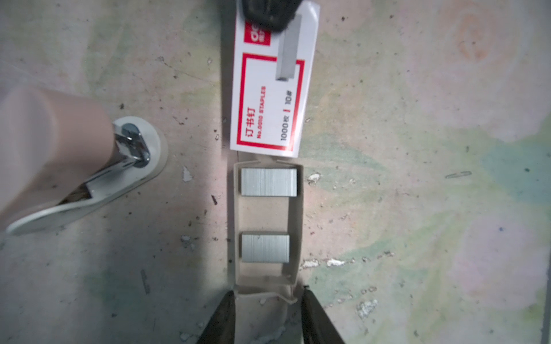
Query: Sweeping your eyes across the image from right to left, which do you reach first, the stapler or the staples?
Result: the staples
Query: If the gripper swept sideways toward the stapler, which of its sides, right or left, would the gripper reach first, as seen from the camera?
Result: right
